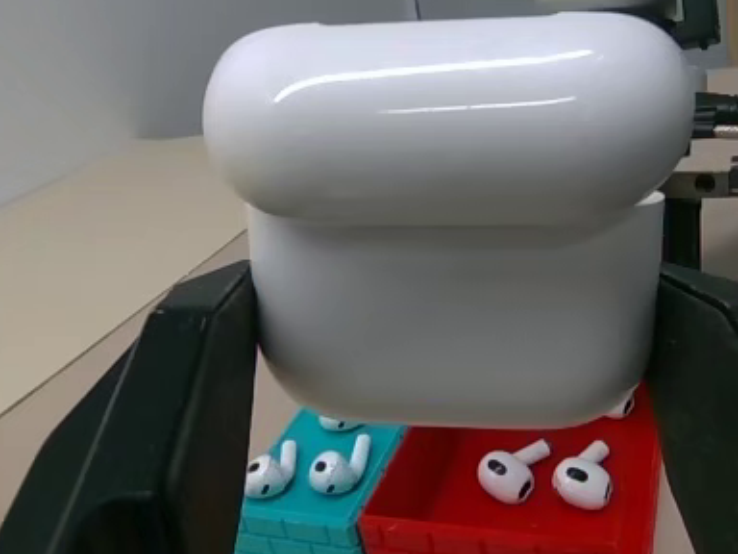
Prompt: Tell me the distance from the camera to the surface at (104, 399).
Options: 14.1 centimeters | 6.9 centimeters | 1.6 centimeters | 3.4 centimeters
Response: 6.9 centimeters

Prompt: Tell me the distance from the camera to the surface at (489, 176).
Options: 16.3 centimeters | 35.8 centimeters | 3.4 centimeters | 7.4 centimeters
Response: 7.4 centimeters

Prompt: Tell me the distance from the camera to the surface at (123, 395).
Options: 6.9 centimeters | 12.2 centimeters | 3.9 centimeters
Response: 6.9 centimeters

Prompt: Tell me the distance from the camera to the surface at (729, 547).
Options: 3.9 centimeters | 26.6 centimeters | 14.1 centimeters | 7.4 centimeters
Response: 7.4 centimeters

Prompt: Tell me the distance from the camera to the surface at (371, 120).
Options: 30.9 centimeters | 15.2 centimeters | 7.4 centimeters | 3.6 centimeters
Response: 7.4 centimeters

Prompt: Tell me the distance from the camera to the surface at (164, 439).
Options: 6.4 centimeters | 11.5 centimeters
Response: 6.4 centimeters

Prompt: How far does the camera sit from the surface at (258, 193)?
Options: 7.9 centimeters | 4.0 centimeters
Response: 7.9 centimeters

